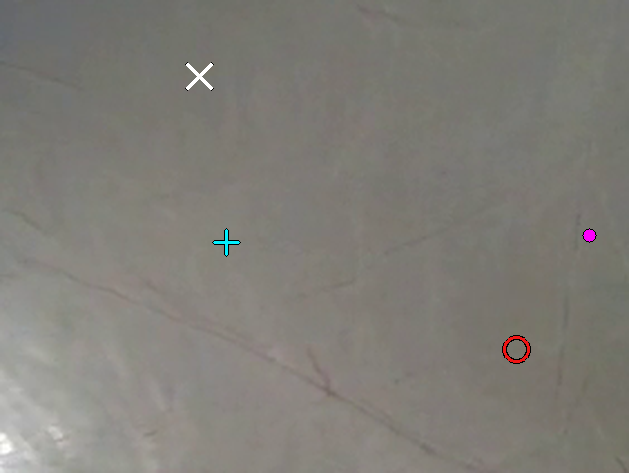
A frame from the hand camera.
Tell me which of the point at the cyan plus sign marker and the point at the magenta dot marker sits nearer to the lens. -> point at the magenta dot marker
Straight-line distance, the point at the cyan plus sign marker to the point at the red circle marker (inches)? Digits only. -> 1.9
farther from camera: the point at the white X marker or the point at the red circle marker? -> point at the white X marker
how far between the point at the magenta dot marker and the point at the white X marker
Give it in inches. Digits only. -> 2.5
